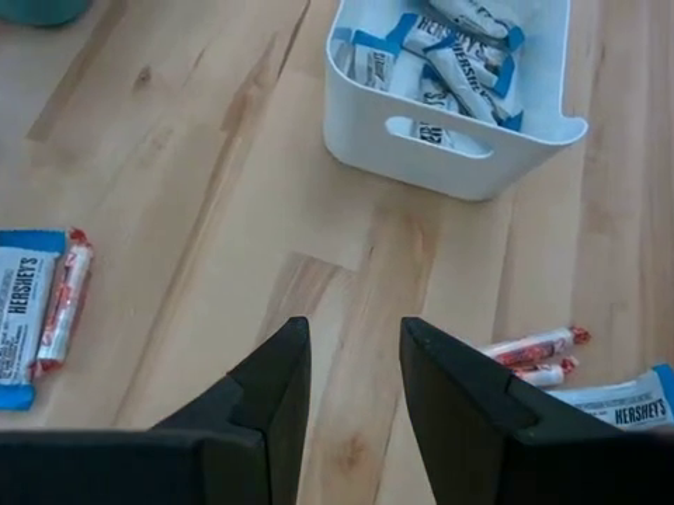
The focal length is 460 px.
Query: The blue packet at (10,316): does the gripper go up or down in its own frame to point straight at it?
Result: down
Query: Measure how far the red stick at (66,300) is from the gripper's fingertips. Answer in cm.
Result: 18.9
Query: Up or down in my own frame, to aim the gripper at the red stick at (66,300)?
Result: down
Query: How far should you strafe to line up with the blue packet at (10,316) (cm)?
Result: 16.6 left
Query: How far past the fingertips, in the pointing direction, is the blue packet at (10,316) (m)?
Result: 0.109
